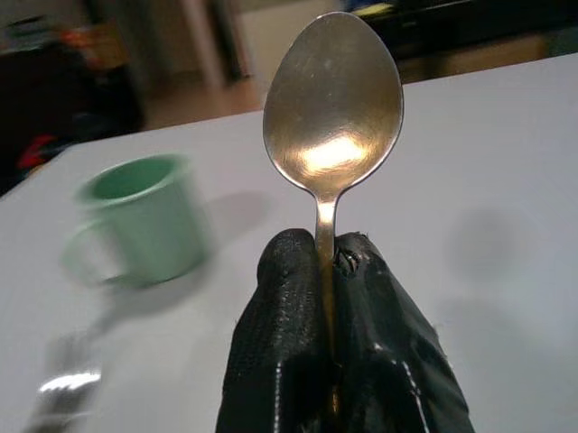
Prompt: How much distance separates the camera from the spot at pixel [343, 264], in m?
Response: 0.083 m

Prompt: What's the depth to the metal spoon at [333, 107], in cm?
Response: 11.8 cm

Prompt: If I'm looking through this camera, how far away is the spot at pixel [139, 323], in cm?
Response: 25.6 cm

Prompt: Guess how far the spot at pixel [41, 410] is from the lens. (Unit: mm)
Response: 212 mm

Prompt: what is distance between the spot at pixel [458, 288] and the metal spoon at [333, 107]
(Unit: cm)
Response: 16.9 cm

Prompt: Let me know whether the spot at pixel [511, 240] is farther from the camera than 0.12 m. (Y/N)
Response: Y

